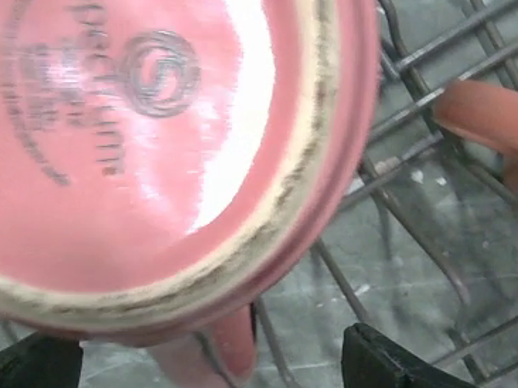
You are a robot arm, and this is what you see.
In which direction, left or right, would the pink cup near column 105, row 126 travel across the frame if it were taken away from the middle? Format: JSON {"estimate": "left"}
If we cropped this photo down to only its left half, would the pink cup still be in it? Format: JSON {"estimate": "yes"}
